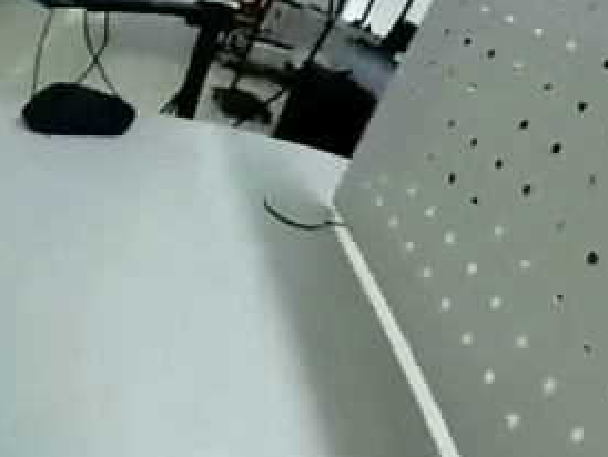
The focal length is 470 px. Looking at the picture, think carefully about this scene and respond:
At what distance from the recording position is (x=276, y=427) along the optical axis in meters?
0.194

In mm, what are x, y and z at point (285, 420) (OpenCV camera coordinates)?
(-8, 86, 199)

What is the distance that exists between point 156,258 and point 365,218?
0.152 m

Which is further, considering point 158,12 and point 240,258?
point 158,12

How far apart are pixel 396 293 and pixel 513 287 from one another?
0.094 metres

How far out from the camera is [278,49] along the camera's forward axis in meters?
4.414

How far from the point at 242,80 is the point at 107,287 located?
3.811m

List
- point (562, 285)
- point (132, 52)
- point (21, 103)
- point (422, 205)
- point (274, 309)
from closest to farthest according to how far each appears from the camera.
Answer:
1. point (562, 285)
2. point (274, 309)
3. point (422, 205)
4. point (21, 103)
5. point (132, 52)

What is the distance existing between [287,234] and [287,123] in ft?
7.894

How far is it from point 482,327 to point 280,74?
435.9 centimetres

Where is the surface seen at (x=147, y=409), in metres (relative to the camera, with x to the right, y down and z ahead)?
(-0.065, 0.073, 0.176)

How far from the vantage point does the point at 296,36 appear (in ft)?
15.316

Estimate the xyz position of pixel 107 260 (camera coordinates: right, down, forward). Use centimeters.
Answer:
(-10.8, 1.4, 24.5)

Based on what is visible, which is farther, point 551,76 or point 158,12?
point 158,12

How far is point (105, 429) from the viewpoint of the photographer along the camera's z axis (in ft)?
0.524

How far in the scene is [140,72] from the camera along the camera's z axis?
126.52 inches

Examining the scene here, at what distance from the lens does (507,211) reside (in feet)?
0.727

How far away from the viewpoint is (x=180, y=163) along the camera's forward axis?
0.379m

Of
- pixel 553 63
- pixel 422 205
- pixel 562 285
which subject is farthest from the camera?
pixel 422 205

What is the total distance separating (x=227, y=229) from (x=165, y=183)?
0.221 feet

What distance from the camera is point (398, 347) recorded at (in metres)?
0.279

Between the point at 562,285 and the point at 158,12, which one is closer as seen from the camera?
the point at 562,285

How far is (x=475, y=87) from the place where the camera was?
0.259 metres
